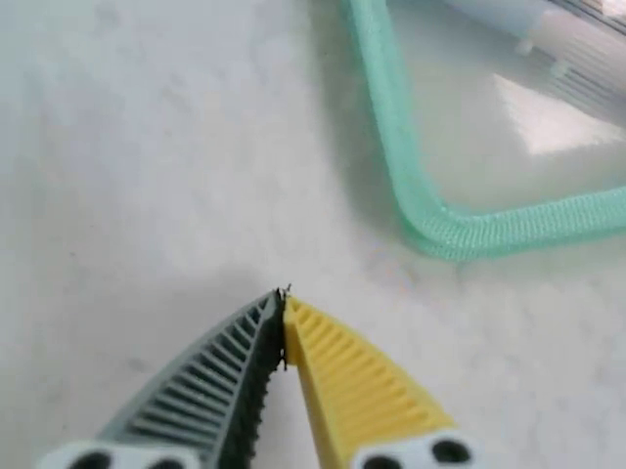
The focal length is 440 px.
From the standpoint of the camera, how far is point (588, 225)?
0.438 ft

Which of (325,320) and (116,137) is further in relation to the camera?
(116,137)

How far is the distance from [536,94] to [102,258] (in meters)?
0.16

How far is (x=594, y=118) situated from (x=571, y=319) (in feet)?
0.22

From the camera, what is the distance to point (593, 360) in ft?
0.45

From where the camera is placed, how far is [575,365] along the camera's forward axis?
0.14 m

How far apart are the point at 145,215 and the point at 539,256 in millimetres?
134

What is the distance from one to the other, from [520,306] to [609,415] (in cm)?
3.9

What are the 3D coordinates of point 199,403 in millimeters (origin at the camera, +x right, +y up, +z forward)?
(-23, -34, 90)

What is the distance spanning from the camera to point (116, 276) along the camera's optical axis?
154 mm

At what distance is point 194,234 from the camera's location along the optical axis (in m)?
0.16

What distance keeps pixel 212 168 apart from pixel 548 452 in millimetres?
140

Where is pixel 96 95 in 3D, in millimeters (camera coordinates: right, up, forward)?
(-82, 54, 168)

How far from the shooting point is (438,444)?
7.9 cm

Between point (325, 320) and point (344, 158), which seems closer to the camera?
point (325, 320)

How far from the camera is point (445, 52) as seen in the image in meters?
0.15

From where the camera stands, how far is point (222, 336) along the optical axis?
111 millimetres

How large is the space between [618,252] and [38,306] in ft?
0.64

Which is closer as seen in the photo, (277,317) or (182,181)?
(277,317)

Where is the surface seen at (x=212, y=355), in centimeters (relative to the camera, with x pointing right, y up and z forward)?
(-2.4, -2.8, 10.5)

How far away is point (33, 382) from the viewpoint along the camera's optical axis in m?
0.15
